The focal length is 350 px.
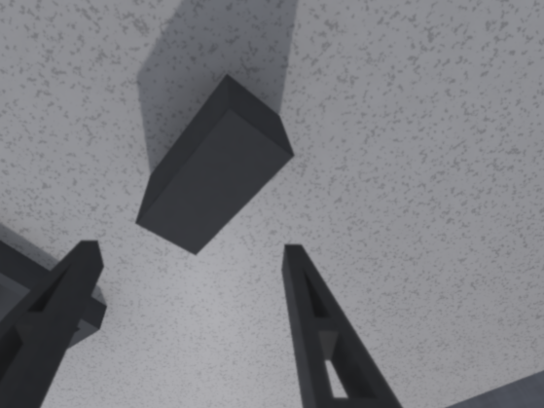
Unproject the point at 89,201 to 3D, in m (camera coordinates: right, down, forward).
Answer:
(-0.072, -0.001, 0.128)

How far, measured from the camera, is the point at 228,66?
107mm

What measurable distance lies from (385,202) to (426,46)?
0.058 meters

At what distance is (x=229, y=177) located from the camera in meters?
0.097

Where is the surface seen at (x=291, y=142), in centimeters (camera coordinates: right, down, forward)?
(0.6, -2.2, 12.6)

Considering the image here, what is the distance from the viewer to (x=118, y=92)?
10.7 cm

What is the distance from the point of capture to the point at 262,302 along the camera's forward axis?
176 mm

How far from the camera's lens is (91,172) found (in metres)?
0.122

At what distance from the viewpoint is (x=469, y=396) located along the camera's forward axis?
25.7cm

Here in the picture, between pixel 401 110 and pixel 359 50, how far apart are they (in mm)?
27

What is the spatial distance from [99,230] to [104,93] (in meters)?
0.059

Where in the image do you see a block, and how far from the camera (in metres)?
[214, 167], 0.094 metres

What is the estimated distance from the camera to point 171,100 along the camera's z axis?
4.36 inches

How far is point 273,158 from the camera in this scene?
0.311 ft
